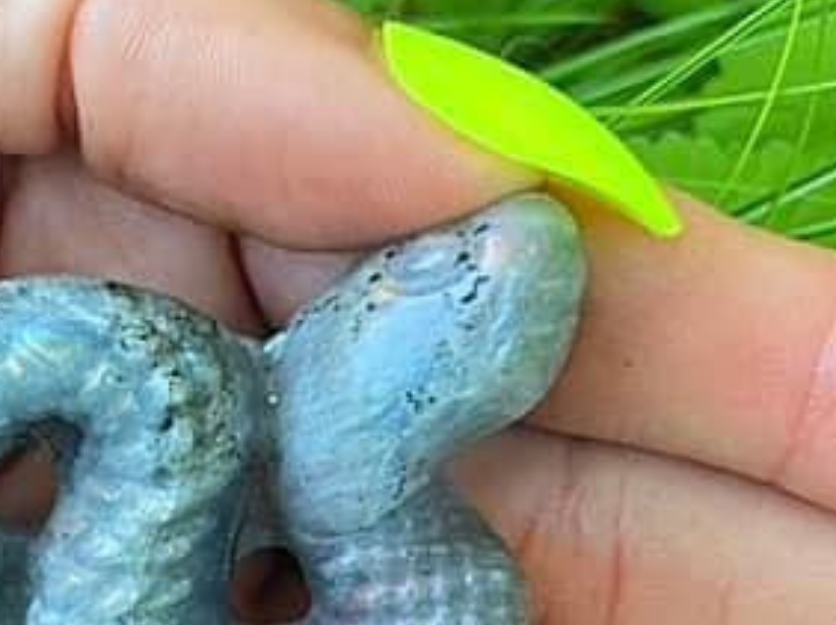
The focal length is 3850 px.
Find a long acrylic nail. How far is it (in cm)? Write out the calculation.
Pixel: (526, 122)
Edges: (383, 34), (683, 223)
Apparent span = √((683 - 383)² + (223 - 34)²) = 355 px
Actual span ≈ 2.3 cm
Depth = focal length · actual span / apparent span = 3850 · 2.3 / 355 = 24.9 cm
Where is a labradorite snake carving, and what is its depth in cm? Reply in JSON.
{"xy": [81, 585], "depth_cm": 27.3}
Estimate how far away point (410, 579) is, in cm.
27.3
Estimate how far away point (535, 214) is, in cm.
26.0
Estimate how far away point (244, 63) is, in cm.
26.5
